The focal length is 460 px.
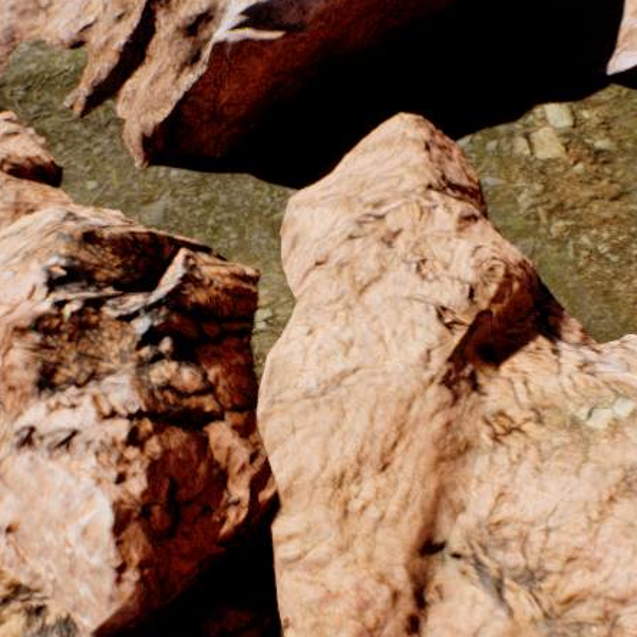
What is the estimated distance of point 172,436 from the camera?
46.6ft

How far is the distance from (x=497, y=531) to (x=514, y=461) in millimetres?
2205

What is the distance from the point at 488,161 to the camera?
81.9 ft

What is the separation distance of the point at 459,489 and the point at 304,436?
5.24 meters

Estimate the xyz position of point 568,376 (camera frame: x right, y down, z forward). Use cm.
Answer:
(816, 195, 1541)

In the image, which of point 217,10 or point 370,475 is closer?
point 370,475

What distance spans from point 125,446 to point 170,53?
22.0 m

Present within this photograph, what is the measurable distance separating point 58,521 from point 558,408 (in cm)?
1554

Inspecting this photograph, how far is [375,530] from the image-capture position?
540 inches

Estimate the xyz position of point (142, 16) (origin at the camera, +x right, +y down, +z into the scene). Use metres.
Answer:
(-11.31, -19.21, 29.76)

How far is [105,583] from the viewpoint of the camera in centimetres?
1154

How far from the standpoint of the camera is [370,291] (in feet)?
58.9

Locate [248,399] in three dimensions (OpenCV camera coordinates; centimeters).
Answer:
(-255, 297, 1637)

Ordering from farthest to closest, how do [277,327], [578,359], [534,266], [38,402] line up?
[534,266] → [277,327] → [578,359] → [38,402]

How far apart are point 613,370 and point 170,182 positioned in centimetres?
2286

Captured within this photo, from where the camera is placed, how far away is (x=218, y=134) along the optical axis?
2599cm

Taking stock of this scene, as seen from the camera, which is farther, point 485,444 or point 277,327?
point 277,327

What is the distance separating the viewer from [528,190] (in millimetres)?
23692

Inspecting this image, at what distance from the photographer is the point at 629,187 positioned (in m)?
23.2

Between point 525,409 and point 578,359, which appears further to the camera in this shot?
point 578,359

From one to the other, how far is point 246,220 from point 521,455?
1681 centimetres

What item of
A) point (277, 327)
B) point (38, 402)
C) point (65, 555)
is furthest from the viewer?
point (277, 327)

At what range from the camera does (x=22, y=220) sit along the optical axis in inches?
825
